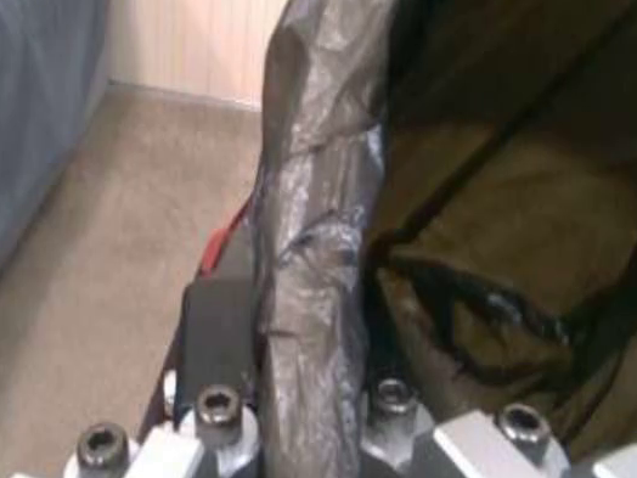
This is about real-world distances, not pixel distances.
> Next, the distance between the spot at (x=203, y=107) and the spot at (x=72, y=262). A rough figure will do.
417mm
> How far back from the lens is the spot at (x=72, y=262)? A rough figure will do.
786mm
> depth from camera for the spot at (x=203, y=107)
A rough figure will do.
1126mm
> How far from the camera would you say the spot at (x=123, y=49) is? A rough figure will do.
1092mm
